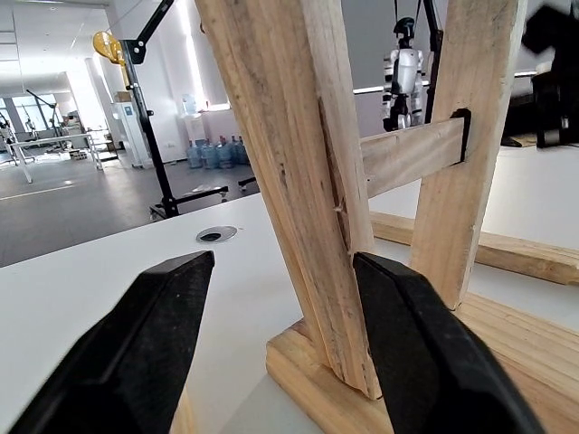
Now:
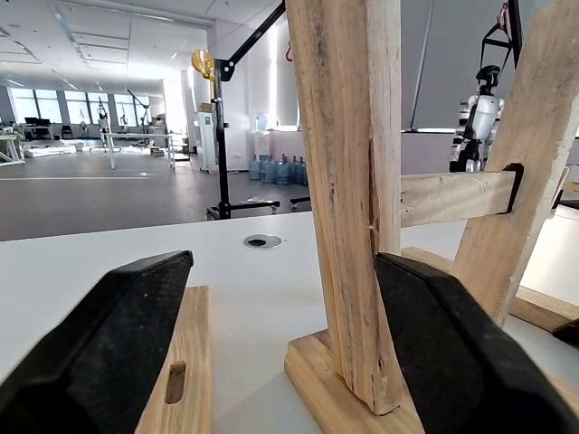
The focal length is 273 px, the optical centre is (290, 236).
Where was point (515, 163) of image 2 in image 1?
[461, 108]
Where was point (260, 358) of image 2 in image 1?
[239, 367]
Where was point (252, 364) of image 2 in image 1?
[232, 376]
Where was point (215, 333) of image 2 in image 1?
hidden
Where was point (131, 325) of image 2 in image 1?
on the gripper
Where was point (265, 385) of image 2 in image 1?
[250, 396]
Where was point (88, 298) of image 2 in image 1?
on the gripper
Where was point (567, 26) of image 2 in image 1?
out of view
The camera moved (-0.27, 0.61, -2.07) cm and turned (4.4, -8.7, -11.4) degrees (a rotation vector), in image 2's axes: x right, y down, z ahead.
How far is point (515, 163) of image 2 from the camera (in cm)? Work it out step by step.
In image 1: (461, 108)
Lens distortion: small
Without the rotation = (461, 108) rotated by (-4.4, 8.7, 11.4) degrees = (542, 162)
Disparity in x = 542 − 515 = 27 px
Pixels from centre = 542 − 290 = 252 px
Depth = (focal length × move right − pixels from centre × move ahead) ÷ disparity = (273 × (-0.27) − 252 × (-2.07)) ÷ 27 = (-73.71 − (-521.64)) ÷ 27 = 447.93 ÷ 27 = 16.6 cm
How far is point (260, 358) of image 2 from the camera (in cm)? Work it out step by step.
In image 1: (239, 367)
Lens distortion: small
Without the rotation = (239, 367) rotated by (-4.4, 8.7, 11.4) degrees = (252, 381)
Disparity in y = 381 − 358 = 23 px
Pixels from centre = 381 − 236 = 145 px
Depth = (focal length × move down − pixels from centre × move ahead) ÷ disparity = (273 × 0.61 − 145 × (-2.07)) ÷ 23 = (166.53 − (-300.15)) ÷ 23 = 466.68 ÷ 23 = 20.3 cm
